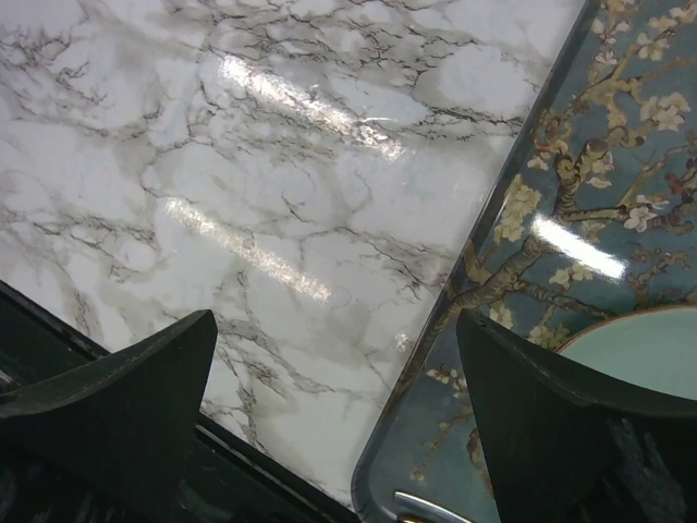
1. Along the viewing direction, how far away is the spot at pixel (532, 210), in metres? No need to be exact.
Roughly 0.29 metres from the viewpoint.
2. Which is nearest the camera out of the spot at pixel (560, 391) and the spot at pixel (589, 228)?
The spot at pixel (560, 391) is the nearer one.
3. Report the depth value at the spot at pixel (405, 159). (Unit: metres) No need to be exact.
Looks like 0.31 metres.
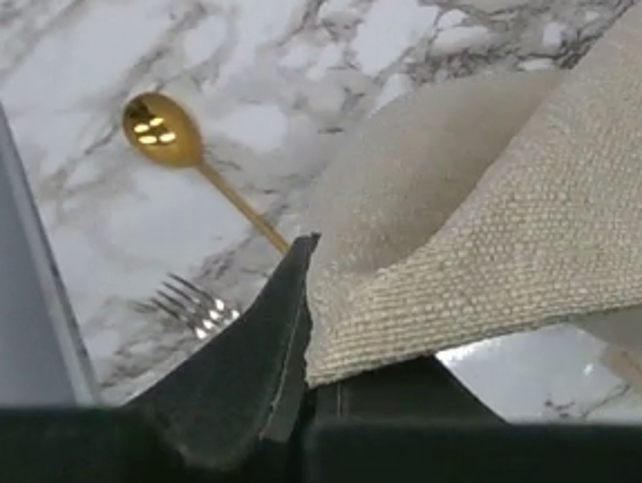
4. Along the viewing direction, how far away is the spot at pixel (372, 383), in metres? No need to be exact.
Roughly 0.09 metres from the viewpoint.
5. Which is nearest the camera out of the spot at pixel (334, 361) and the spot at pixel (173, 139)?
The spot at pixel (334, 361) is the nearer one.
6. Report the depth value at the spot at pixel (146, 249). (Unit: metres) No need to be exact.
Looks like 0.57 metres.
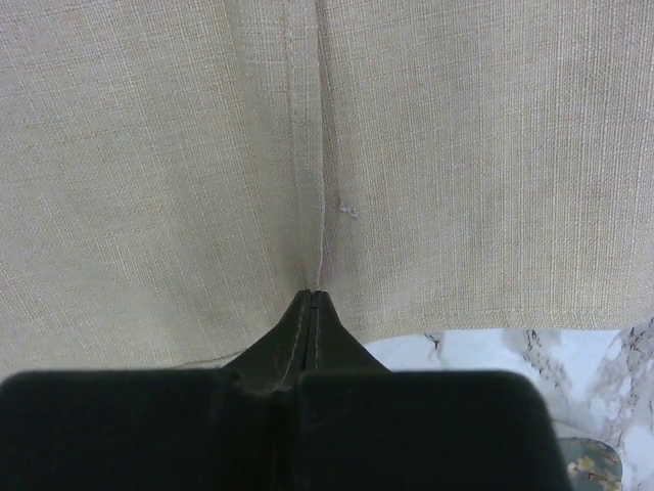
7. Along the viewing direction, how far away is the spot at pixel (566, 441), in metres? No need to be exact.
Roughly 0.22 metres from the viewpoint.
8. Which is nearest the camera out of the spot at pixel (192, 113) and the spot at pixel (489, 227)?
The spot at pixel (192, 113) is the nearer one.
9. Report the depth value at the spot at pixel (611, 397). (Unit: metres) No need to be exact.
Looks like 0.21 metres.
